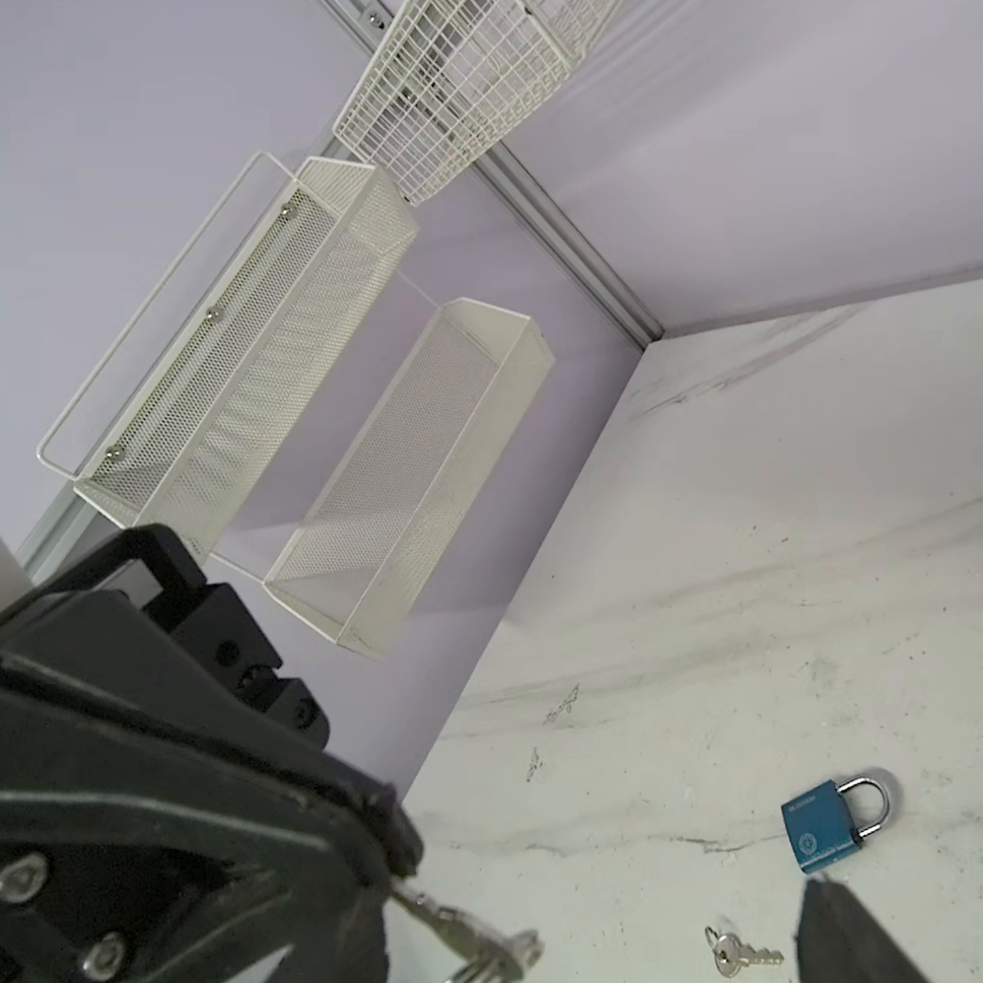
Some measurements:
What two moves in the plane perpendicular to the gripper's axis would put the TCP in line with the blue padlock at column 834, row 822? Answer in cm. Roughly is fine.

It's 14cm right and 22cm down in the gripper's frame.

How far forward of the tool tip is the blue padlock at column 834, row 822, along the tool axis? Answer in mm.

Roughly 205mm.

